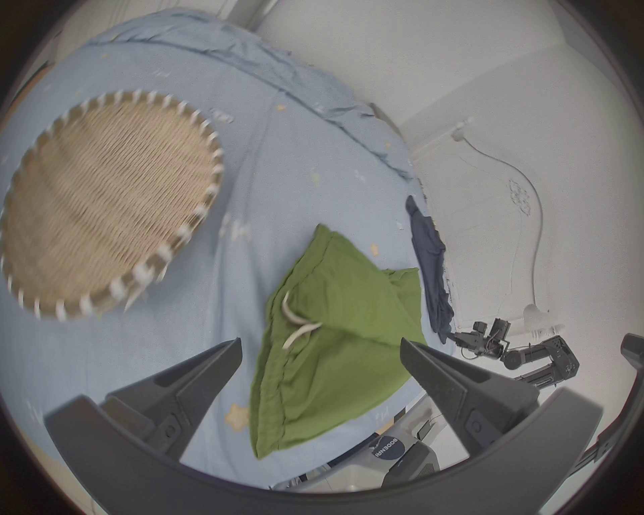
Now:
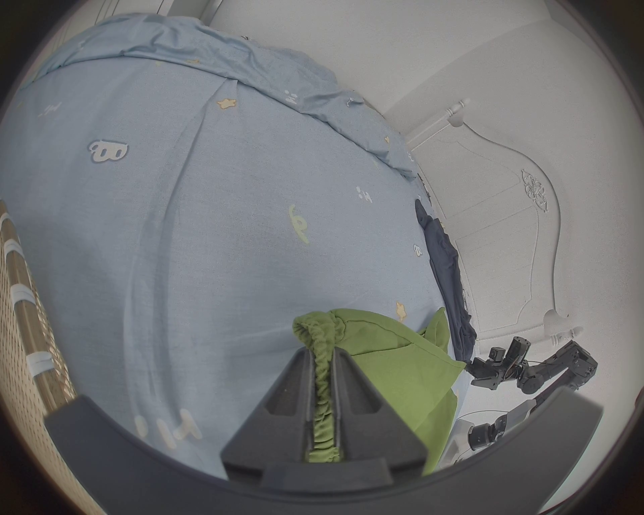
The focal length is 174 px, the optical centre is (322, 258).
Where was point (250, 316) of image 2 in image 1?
[288, 203]
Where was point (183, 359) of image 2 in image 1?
[256, 207]
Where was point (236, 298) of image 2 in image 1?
[283, 194]
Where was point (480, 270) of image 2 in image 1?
[465, 264]
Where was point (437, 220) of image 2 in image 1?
[429, 218]
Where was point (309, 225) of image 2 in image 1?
[321, 180]
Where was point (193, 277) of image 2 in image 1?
[266, 180]
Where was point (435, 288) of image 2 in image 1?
[414, 258]
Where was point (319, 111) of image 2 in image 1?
[337, 119]
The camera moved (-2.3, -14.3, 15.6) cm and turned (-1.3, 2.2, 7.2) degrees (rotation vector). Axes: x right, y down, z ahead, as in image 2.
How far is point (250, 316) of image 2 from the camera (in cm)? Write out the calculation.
In image 1: (288, 203)
Lens distortion: small
Corrected for the turn = (288, 203) rotated by (1.3, -2.2, -7.2) degrees = (274, 203)
Parallax in y = 203 - 316 = -113 px
Pixels from centre = 203 - 258 = -55 px
Depth = (focal length * move down - pixels from centre * move ahead) / parallax = (174 * (-14.3) - (-55) * 15.6) / (-113) = (-2488.2 - (-858)) / (-113) = -1630.2 / (-113) = 14.4 cm
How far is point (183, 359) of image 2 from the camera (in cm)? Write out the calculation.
In image 1: (256, 207)
Lens distortion: too large to triangulate
Depth by eye ~ 9.2 cm
